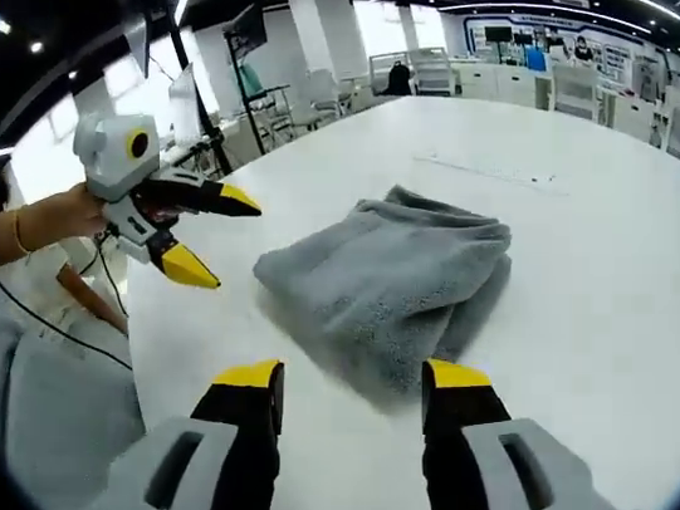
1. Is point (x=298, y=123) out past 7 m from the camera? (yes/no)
no
